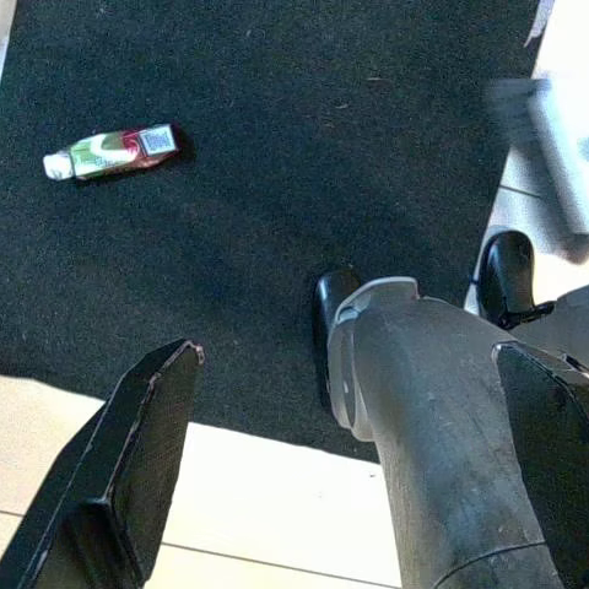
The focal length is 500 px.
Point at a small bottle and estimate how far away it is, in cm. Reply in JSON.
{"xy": [109, 150], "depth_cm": 58.3}
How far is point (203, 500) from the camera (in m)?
0.688
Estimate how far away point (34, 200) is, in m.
0.603
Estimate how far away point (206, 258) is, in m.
0.628
